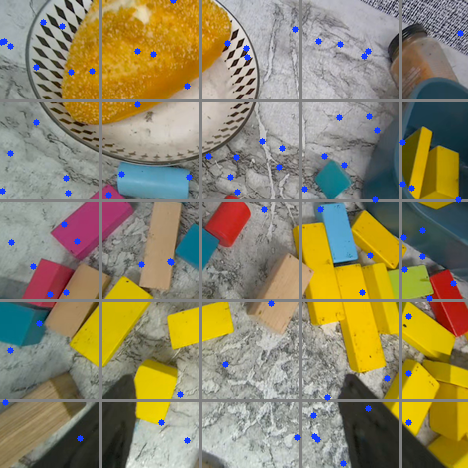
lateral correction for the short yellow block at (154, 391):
left
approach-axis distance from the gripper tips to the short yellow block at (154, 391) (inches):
2.2
